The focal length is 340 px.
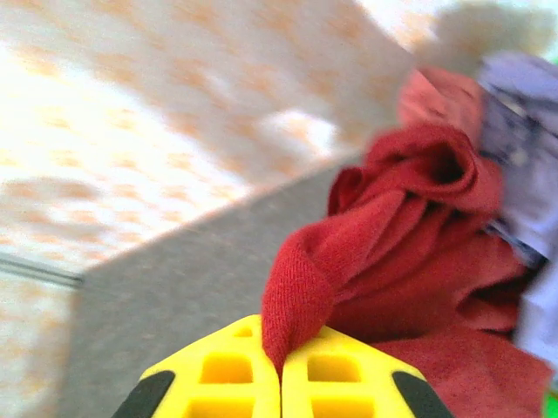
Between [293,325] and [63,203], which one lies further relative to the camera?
[63,203]

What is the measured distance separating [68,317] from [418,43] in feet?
3.40

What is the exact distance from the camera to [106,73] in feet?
1.49

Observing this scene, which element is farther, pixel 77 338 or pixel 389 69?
pixel 77 338

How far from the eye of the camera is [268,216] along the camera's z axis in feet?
2.18

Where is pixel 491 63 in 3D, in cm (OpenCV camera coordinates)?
(22.9, -15.7, 36.9)

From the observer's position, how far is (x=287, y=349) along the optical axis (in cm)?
7.0

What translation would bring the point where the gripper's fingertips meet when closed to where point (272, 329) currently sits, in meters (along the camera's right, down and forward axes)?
(-0.003, -0.009, -0.020)

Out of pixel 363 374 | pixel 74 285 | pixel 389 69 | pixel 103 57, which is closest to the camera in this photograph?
pixel 363 374

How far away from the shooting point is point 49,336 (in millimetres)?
862

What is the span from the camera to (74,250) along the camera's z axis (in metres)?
0.84

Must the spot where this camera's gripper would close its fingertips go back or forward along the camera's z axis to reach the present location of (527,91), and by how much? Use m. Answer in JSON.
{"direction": "forward", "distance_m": 0.250}

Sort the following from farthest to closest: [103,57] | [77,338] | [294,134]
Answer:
[77,338] → [294,134] → [103,57]

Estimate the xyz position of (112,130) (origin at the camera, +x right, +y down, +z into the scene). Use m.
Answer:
(-0.269, -0.121, 0.537)

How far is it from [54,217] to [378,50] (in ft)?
2.32

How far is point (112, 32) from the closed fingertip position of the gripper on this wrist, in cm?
45.1

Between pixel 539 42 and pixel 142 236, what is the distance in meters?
0.84

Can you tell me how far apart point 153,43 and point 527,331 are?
0.50 meters

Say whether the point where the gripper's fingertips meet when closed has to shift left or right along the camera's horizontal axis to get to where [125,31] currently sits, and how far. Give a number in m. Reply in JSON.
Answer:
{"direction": "left", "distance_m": 0.192}

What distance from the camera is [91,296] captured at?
859 mm

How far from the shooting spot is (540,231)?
0.995 ft

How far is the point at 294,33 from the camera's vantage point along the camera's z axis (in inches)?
17.24

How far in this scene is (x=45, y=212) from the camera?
0.70 meters

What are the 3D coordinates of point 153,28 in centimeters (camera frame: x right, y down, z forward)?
(-15.8, -21.7, 41.1)

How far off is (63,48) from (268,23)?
25.6 cm

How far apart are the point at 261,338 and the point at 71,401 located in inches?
35.02

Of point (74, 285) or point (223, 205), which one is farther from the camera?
point (74, 285)
